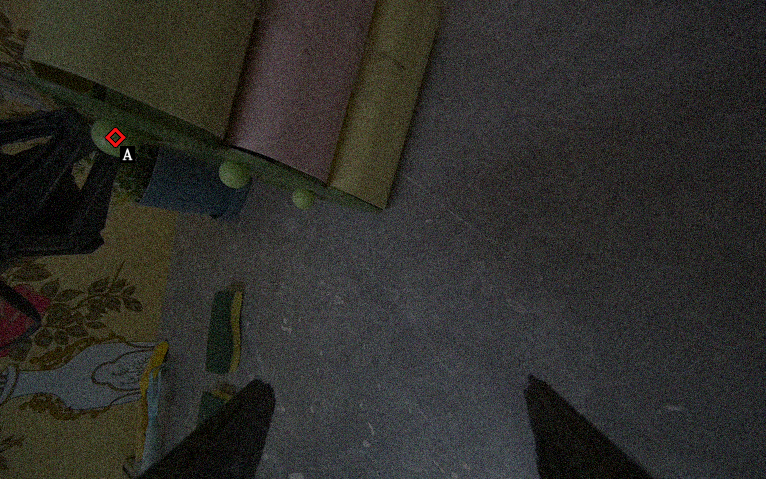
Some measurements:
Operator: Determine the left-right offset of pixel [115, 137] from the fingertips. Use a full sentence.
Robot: Centering the tool tip on pixel [115, 137] calls for a sideways translation of 16 cm left.
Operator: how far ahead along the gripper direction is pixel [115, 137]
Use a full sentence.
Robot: Moving straight along its axis, the tool tip reaches the level of pixel [115, 137] after 10 cm.
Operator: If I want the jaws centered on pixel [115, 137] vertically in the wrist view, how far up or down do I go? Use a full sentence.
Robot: Viewed through the wrist-mounted camera, pixel [115, 137] is displaced vertically from the gripper's boresight by 7 cm up.
